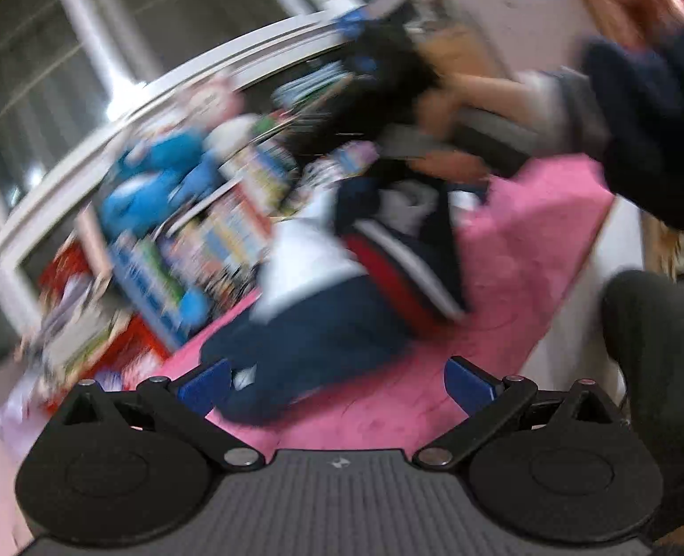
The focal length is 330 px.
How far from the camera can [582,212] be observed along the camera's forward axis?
0.270 metres

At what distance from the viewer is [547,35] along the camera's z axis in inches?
20.62

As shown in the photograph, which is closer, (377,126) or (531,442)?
(531,442)

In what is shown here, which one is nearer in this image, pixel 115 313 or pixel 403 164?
pixel 403 164

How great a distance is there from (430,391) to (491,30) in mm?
896

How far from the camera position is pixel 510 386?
0.086 meters

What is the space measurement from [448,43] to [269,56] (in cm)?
52.4

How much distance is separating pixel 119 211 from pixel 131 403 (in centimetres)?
66.0

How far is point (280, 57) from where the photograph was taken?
0.836 m

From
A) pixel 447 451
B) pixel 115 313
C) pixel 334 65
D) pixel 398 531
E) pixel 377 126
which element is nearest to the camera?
pixel 398 531

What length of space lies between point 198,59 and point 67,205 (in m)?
0.550

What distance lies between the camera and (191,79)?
72.9 cm

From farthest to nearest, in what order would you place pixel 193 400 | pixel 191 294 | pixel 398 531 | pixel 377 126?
pixel 191 294 > pixel 377 126 > pixel 193 400 > pixel 398 531

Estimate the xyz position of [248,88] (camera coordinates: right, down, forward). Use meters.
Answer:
(-0.273, -0.554, 0.826)

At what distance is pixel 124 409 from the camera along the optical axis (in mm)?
76

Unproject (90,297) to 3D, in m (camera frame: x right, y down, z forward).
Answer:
(-0.514, 0.038, 0.535)

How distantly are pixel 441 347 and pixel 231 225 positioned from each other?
0.603 metres

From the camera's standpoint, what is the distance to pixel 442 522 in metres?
0.041

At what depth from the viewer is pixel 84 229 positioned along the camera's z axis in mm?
542

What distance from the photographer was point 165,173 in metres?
0.646

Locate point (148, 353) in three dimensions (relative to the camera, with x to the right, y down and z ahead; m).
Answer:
(-0.405, 0.158, 0.597)

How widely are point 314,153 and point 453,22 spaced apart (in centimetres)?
83.2

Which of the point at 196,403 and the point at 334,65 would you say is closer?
the point at 196,403
